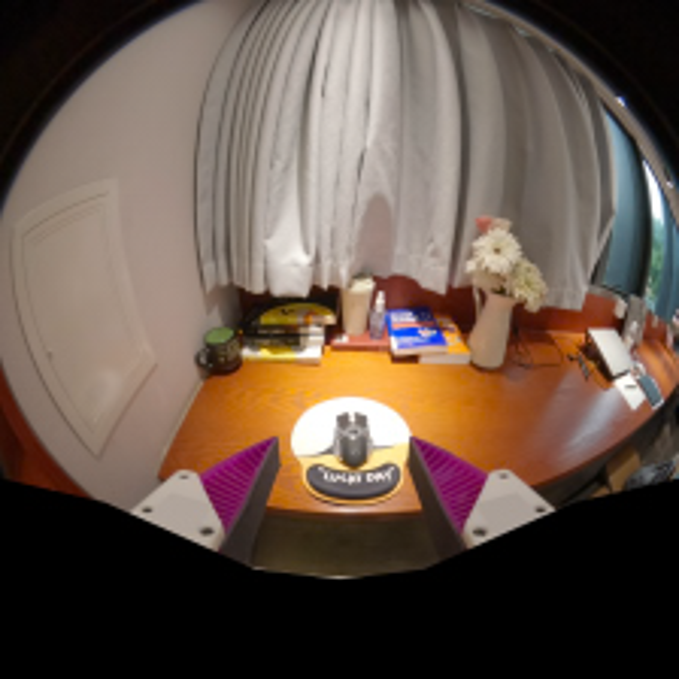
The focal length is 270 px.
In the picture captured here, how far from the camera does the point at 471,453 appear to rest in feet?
1.46

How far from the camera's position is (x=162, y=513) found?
0.202 ft

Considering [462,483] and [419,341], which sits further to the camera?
[419,341]

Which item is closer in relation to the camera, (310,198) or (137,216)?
(137,216)

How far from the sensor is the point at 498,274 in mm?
516

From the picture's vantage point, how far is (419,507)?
360 millimetres

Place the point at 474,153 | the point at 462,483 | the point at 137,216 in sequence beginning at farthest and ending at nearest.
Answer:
the point at 474,153, the point at 137,216, the point at 462,483

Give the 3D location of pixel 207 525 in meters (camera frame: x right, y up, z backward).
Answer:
(-0.045, -0.063, -0.063)

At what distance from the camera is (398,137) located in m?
0.48

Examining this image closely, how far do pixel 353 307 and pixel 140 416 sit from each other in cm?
57.2

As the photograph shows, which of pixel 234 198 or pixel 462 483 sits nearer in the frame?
pixel 462 483

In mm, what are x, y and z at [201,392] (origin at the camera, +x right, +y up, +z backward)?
(-342, -133, -584)

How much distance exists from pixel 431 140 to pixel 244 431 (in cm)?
79.8

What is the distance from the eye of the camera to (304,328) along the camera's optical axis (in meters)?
0.70

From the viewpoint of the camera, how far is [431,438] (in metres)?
0.49

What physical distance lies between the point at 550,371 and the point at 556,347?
0.20m

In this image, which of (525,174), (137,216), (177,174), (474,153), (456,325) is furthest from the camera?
(456,325)

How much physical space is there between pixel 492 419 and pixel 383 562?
845 millimetres

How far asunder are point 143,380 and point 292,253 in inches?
15.81

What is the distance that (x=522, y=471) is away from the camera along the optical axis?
0.39m

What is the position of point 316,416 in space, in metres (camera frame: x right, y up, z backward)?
(-0.048, -0.163, -0.536)

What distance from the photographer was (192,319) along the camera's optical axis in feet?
1.86

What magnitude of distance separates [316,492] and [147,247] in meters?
0.53
